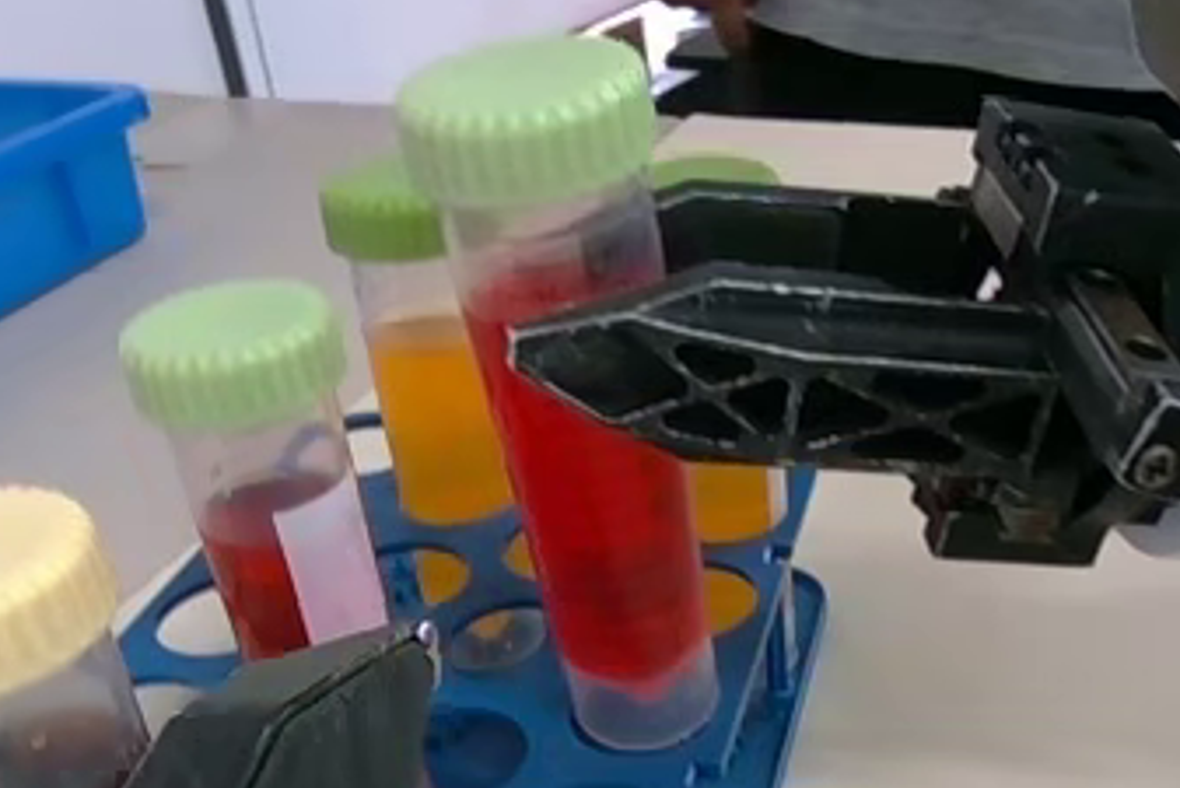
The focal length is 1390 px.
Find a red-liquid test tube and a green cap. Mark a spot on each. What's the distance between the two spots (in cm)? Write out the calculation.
Red-liquid test tube: pixel (526, 138), depth ≈ 18.2 cm
Green cap: pixel (239, 355), depth ≈ 21.3 cm
Gap across the image ≈ 5.5 cm
Depth gap = 21.3 − 18.2 = 3.1 cm
Total distance = √(gap across the image² + depth gap²) = √(5.5² + 3.1²) = 6.3 cm
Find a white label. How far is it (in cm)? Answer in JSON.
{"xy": [323, 534], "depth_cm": 23.5}
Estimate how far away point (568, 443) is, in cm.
20.8
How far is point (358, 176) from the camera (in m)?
0.280
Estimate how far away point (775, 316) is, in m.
0.187
